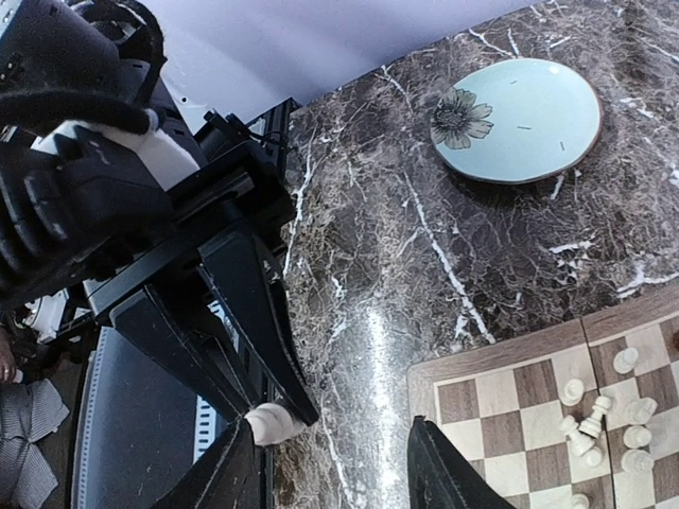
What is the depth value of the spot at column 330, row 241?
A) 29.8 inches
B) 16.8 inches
B) 16.8 inches
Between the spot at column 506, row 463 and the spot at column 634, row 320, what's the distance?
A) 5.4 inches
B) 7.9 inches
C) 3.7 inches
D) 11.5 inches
A) 5.4 inches
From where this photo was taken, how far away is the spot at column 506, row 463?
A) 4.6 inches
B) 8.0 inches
B) 8.0 inches
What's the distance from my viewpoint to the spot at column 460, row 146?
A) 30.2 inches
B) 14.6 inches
B) 14.6 inches
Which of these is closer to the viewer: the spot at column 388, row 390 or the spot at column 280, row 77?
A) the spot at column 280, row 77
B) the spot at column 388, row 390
B) the spot at column 388, row 390
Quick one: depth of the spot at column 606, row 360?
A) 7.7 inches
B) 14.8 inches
A) 7.7 inches
